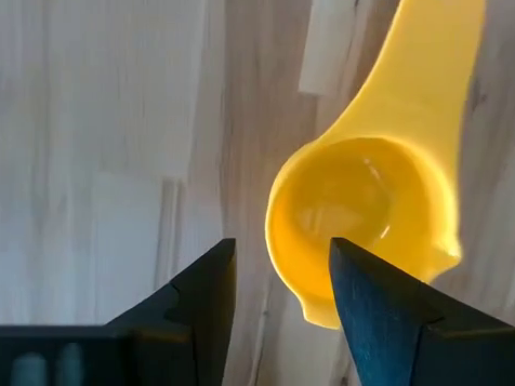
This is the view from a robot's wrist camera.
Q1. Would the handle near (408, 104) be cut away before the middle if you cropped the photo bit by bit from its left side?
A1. No.

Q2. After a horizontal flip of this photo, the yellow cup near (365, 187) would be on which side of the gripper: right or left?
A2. Left.

